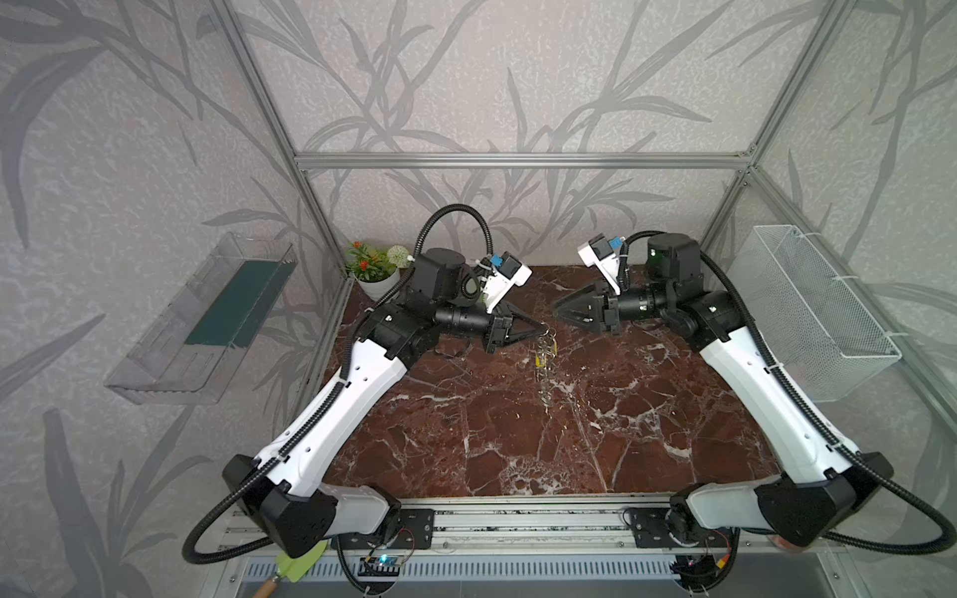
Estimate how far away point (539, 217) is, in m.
1.13
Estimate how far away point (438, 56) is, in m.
0.80
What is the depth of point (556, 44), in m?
0.78
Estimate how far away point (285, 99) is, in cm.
85.2
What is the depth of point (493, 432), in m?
0.88
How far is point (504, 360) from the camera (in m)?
1.01
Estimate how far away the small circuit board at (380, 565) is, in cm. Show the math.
Actual size ≈ 7.9 cm
Endpoints: (359, 565), (400, 565)
Size in the image = 400 - 359 = 41 px
Focal length ≈ 370 px
Distance from the camera = focal length × actual size / size in the image = 370 × 7.9 / 41 = 71.3 cm
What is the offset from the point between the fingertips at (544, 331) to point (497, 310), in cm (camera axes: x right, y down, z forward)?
-7.6, -3.6, -5.7
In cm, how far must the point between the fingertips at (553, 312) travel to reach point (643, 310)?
13.9
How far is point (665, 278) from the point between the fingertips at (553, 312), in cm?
17.7
